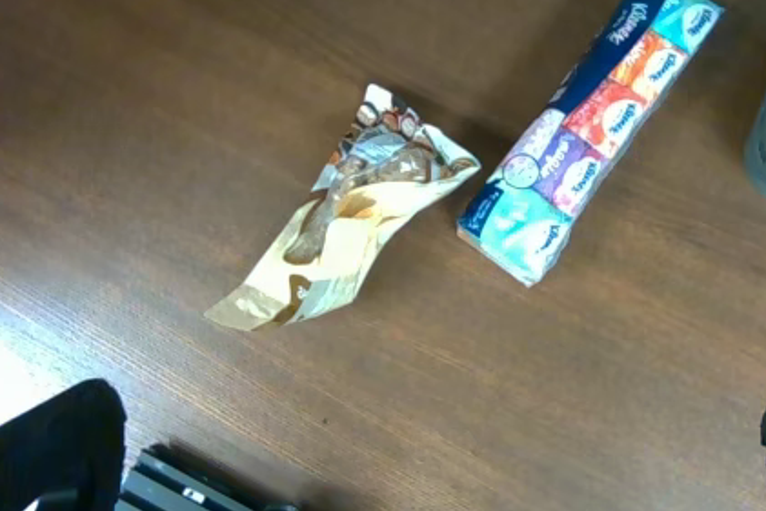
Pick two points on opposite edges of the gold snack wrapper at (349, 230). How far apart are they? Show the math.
Actual span ≈ 17.5 cm
Endpoints: (283, 322), (426, 124)
Apparent span = √((426 - 283)² + (322 - 124)²) = 244 px
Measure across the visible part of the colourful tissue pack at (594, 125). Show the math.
Actual span ≈ 6.7 cm
Endpoints: (553, 95), (625, 148)
Apparent span = √((625 - 553)² + (148 - 95)²) = 89 px
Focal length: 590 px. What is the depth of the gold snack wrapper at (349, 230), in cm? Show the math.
Distance = focal length · actual span / apparent span = 590 · 17.5 / 244 = 42.3 cm
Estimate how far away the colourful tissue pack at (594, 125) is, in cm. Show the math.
Distance = focal length · actual span / apparent span = 590 · 6.7 / 89 = 44.4 cm
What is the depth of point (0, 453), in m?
0.073
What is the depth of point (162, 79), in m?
0.495
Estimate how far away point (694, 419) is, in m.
0.454
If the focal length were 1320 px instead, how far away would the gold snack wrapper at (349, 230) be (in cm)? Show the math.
Distance = focal length · actual span / apparent span = 1320 · 17.5 / 244 = 94.7 cm
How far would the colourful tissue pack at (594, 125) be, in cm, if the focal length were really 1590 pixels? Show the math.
Distance = focal length · actual span / apparent span = 1590 · 6.7 / 89 = 119.7 cm
